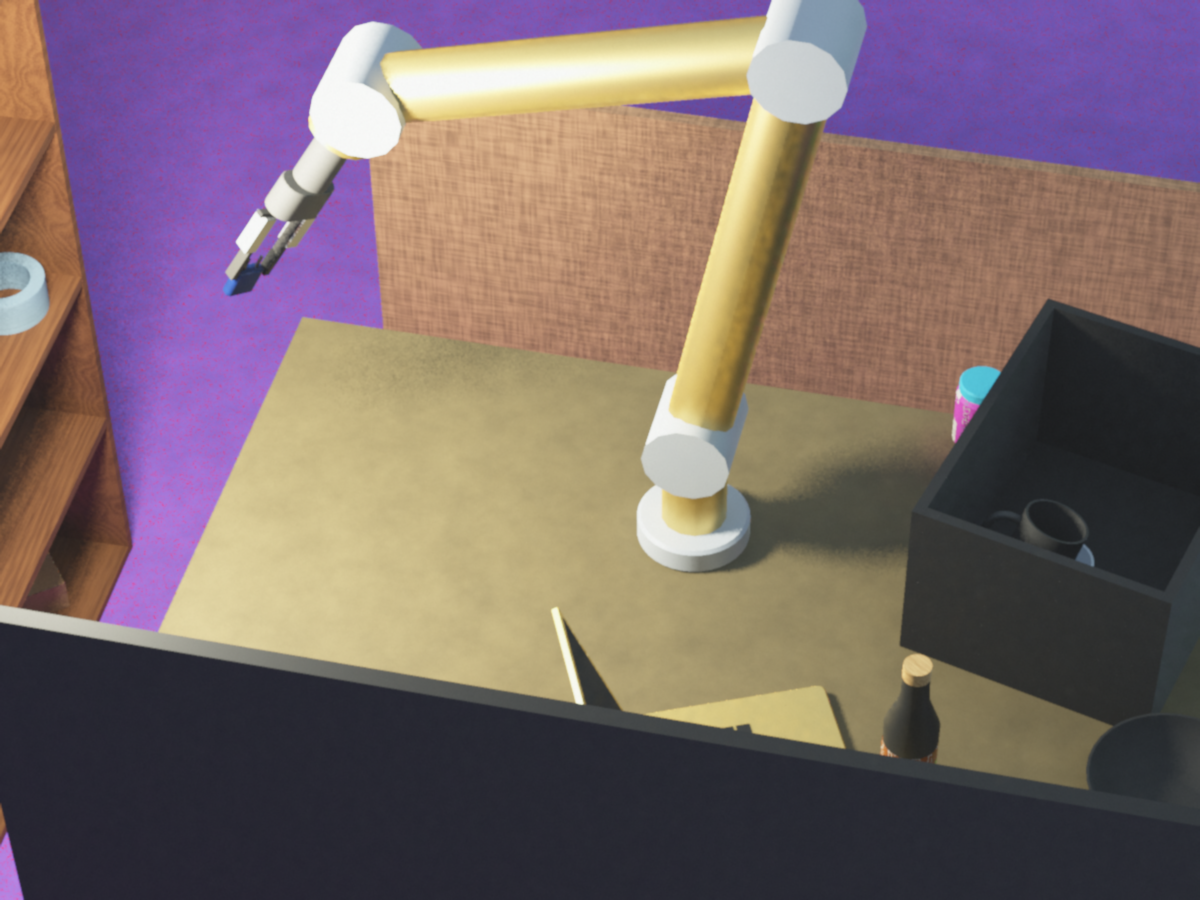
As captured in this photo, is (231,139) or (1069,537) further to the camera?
(231,139)

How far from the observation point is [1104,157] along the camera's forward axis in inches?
195.95

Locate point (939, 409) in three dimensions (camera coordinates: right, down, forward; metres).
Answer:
(0.477, -0.057, 4.094)

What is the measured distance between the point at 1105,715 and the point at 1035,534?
0.221 metres

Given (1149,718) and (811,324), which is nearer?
(1149,718)

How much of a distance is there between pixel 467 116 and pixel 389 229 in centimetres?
97.3

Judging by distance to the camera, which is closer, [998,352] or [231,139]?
[998,352]

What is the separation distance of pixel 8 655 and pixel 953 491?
1088 millimetres

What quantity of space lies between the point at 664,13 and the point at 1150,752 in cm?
241.6

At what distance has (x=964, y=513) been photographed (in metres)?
3.366

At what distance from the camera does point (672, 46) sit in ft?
9.794

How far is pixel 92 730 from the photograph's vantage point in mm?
2861

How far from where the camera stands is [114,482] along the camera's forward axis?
13.844ft

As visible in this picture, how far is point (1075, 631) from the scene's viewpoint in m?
3.189

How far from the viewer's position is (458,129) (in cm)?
394.3

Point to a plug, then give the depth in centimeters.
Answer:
[245,279], 335.8 centimeters

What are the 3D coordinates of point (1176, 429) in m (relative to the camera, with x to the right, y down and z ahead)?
(0.685, -0.024, 3.462)

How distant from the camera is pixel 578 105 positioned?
3.068 metres
